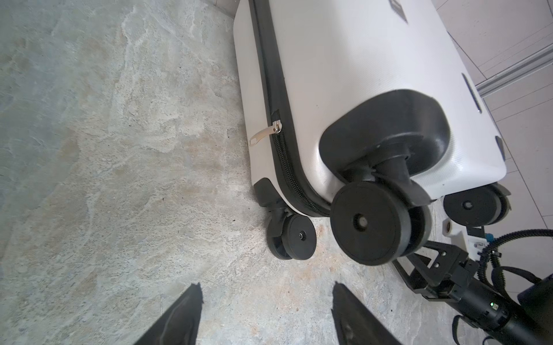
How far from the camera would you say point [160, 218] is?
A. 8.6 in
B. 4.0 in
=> A. 8.6 in
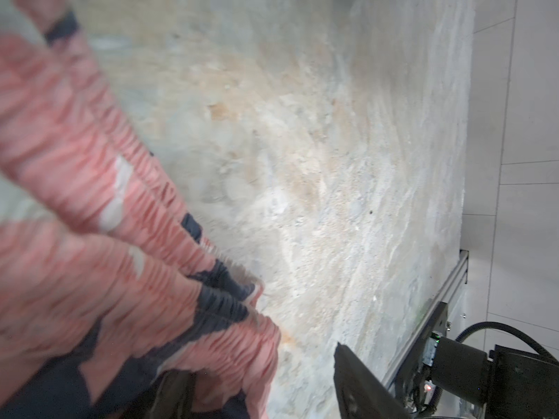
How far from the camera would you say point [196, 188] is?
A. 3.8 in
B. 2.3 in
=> A. 3.8 in
